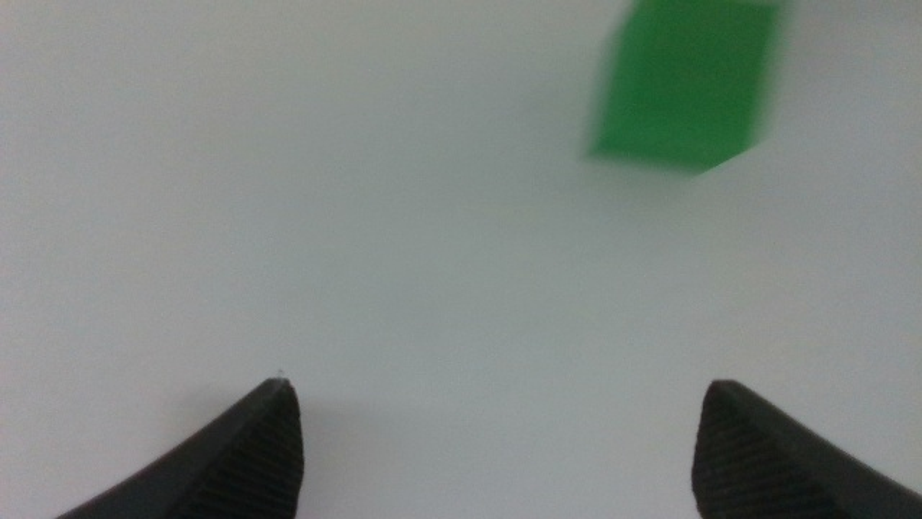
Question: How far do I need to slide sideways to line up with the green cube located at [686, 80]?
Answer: right by 0.070 m

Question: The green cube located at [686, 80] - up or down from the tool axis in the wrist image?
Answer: up

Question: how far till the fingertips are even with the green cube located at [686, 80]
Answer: approx. 0.130 m

